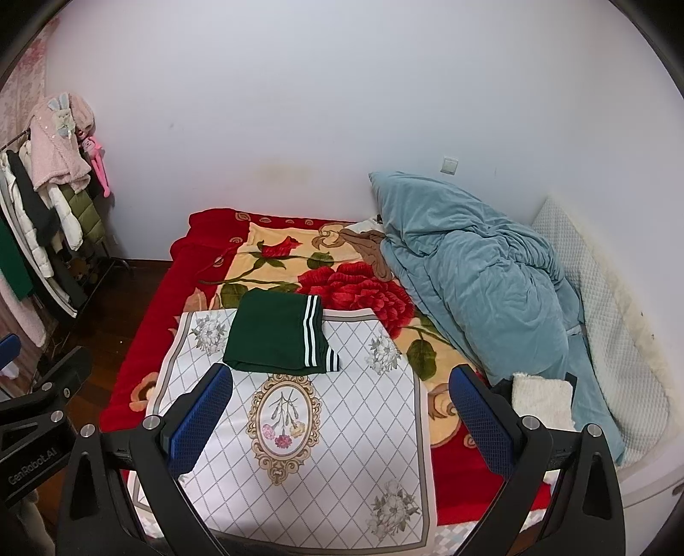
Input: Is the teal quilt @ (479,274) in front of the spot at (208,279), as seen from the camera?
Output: yep
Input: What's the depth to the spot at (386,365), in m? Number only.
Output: 0.782
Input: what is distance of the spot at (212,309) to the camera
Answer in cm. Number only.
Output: 85.4
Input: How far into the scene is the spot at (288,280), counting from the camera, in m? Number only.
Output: 1.007
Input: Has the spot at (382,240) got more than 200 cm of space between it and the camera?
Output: nope
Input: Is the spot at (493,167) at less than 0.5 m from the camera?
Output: nope
